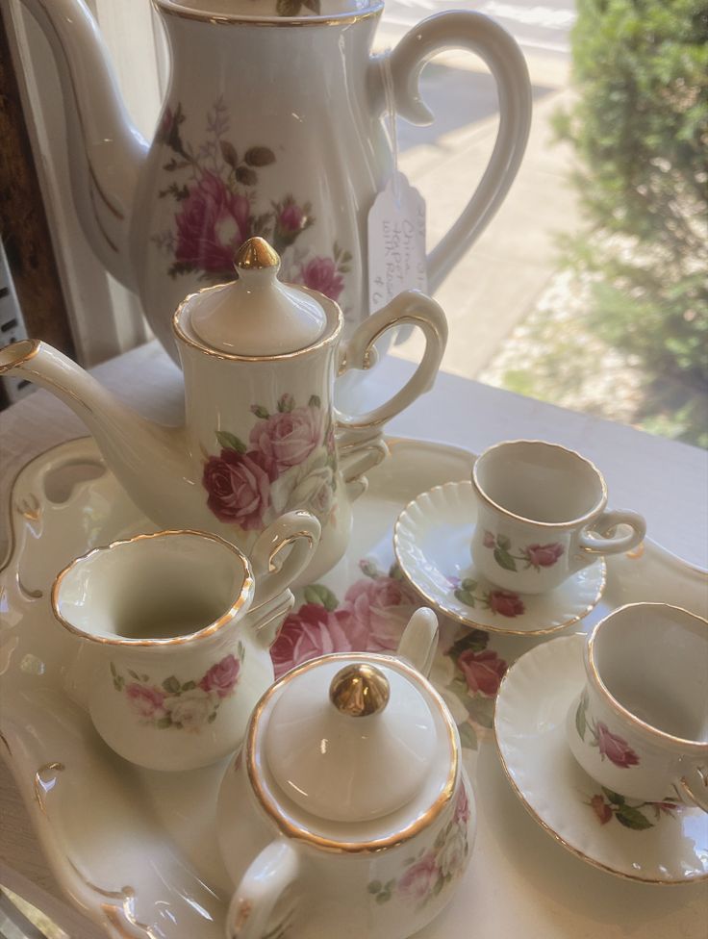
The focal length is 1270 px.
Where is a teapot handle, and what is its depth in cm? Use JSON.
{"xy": [509, 116], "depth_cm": 43.2}
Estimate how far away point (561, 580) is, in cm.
41.5
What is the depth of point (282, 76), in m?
0.399
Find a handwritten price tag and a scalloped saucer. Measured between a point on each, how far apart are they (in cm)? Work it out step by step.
Handwritten price tag: at (396, 242), depth ≈ 44.5 cm
Scalloped saucer: at (459, 581), depth ≈ 42.8 cm
Gap in the image plane ≈ 11.9 cm
Depth gap = 44.5 − 42.8 = 1.7 cm
Distance = √(gap in the image plane² + depth gap²) = √(11.9² + 1.7²) = 12.0 cm
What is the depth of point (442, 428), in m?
0.514
